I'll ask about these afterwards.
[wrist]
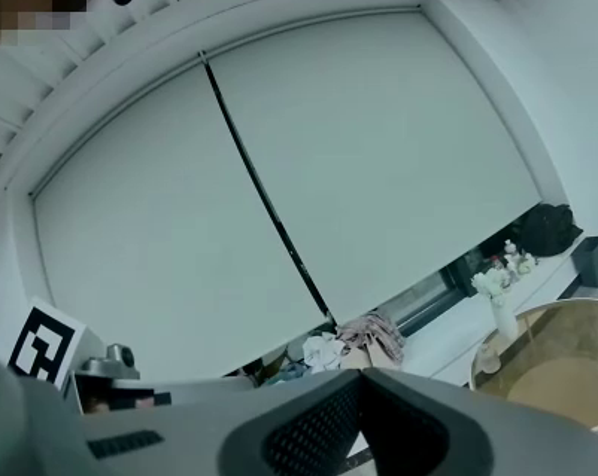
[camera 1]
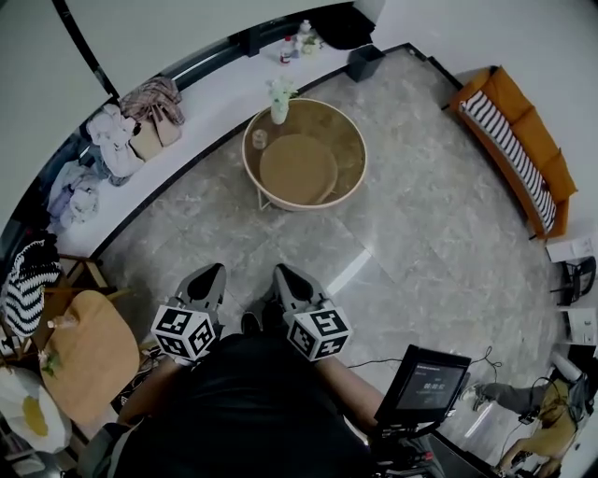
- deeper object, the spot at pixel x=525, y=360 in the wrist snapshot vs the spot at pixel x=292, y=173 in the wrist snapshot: the spot at pixel x=292, y=173 in the wrist snapshot
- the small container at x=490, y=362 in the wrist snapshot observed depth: 47.1 cm
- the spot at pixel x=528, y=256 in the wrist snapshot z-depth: 88.7 cm
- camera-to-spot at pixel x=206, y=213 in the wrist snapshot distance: 120.8 cm
